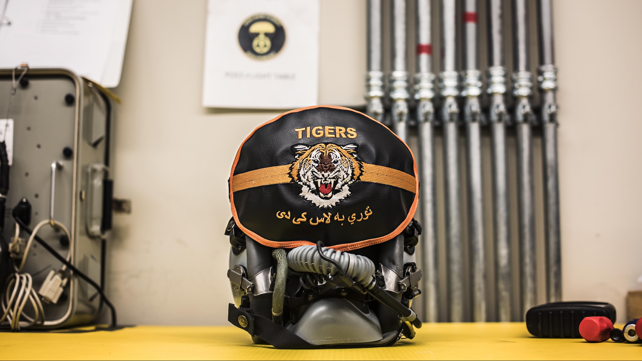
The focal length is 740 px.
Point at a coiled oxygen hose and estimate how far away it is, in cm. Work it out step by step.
Position in the image: (349, 270)
Opposite edges: (296, 247), (420, 320)
Span in pixels = √((420 - 296)² + (320 - 247)²) = 144 px
Actual span ≈ 16.6 cm
Distance = focal length × actual span / span in pixels = 740 × 16.6 / 144 = 85.3 cm
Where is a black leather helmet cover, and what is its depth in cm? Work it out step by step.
Position in the image: (323, 181)
Opposite edges: (229, 181), (417, 180)
Span in pixels = √((417 - 229)² + (181 - 180)²) = 188 px
Actual span ≈ 23.0 cm
Distance = focal length × actual span / span in pixels = 740 × 23.0 / 188 = 90.5 cm
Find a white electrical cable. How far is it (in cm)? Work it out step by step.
Position in the image: (33, 236)
Opposite edges: (15, 270), (63, 224)
Span in pixels = √((63 - 15)² + (270 - 224)²) = 66 px
Actual span ≈ 10.5 cm
Distance = focal length × actual span / span in pixels = 740 × 10.5 / 66 = 117.7 cm
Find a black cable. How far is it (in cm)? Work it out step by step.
Position in the image: (70, 266)
Opposite edges: (14, 216), (116, 322)
Span in pixels = √((116 - 14)² + (322 - 216)²) = 147 px
Actual span ≈ 23.0 cm
Distance = focal length × actual span / span in pixels = 740 × 23.0 / 147 = 115.8 cm
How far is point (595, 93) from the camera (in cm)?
132.7
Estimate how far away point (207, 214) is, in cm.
131.9
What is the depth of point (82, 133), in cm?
121.4
